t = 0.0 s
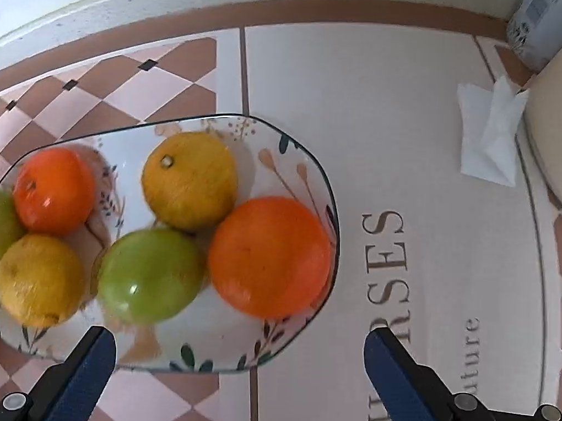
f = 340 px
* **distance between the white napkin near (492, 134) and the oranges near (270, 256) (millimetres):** 193
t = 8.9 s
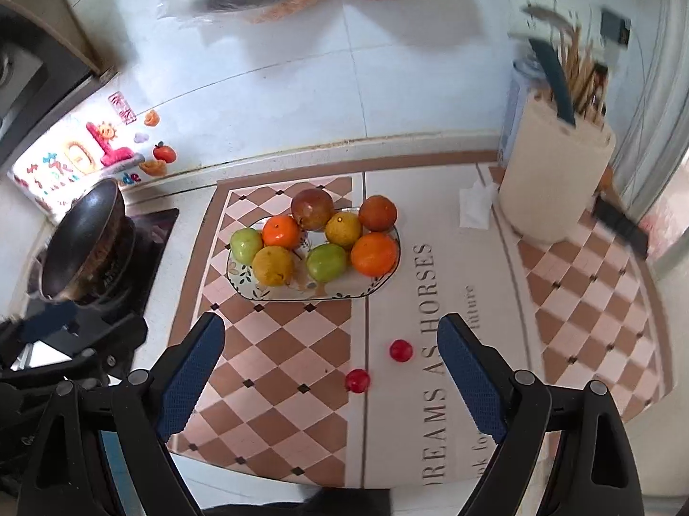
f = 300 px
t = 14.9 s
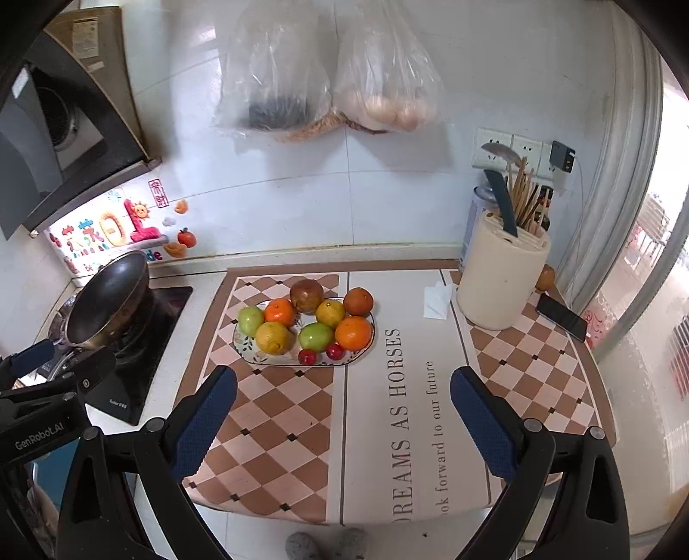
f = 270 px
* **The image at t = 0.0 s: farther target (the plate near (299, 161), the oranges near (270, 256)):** plate
